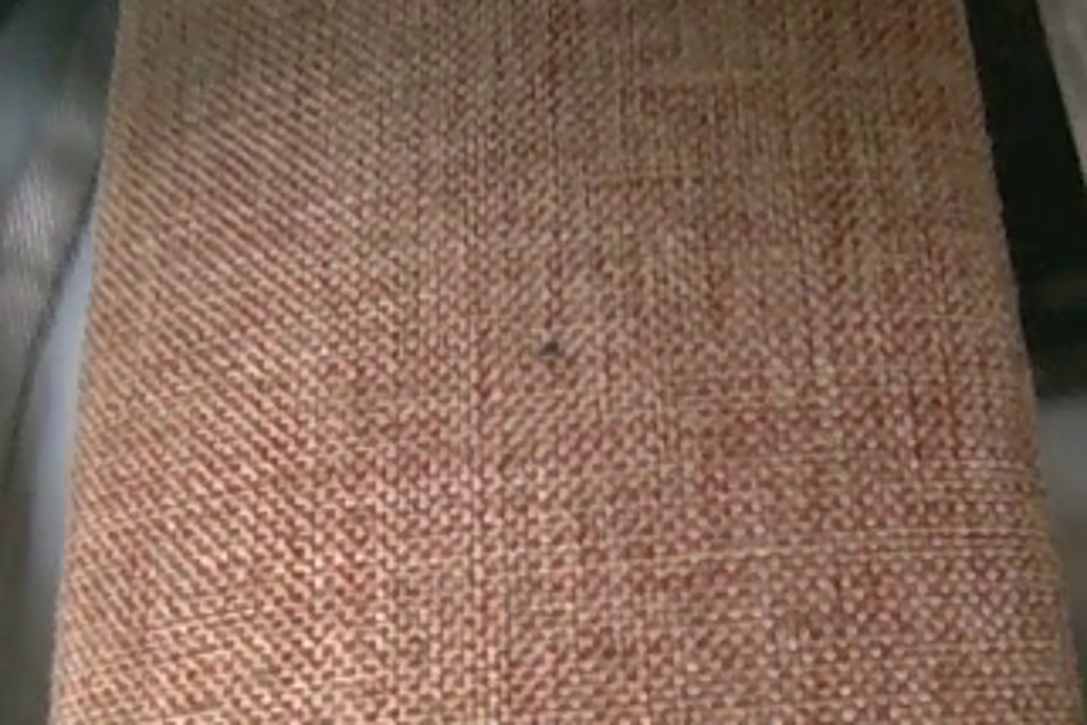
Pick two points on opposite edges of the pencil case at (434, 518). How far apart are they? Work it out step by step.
Physical size ≈ 5.1 cm
Opposite edges: (72, 518), (1044, 518)
Size in pixels = 1044 - 72 = 972 px
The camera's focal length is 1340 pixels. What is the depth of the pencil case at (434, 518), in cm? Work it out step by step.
Depth = focal length × physical size / size in pixels = 1340 × 5.1 / 972 = 7.0 cm
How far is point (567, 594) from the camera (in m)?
0.066
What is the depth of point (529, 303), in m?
0.070
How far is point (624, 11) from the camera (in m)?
0.074
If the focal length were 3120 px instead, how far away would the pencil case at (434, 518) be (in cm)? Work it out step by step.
Depth = focal length × physical size / size in pixels = 3120 × 5.1 / 972 = 16.4 cm
